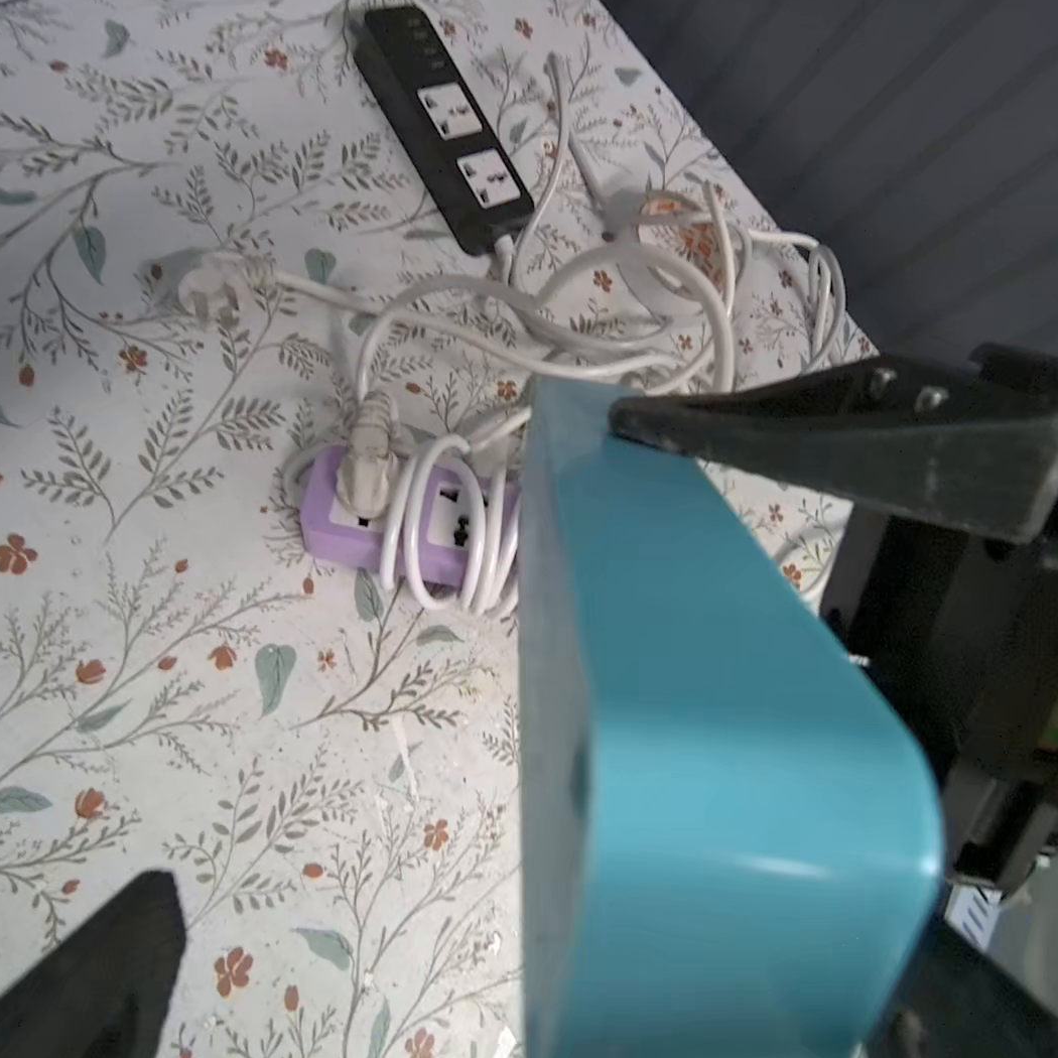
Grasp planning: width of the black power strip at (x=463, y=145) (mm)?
Approximately 58mm.
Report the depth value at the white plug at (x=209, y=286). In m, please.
Approximately 0.352m.
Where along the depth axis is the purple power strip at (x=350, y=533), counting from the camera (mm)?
Approximately 337mm.
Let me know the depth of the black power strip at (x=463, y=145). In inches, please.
Approximately 17.5in.
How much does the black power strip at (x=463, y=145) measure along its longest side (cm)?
Approximately 16.5cm.
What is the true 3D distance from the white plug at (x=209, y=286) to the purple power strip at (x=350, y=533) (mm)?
Approximately 143mm.
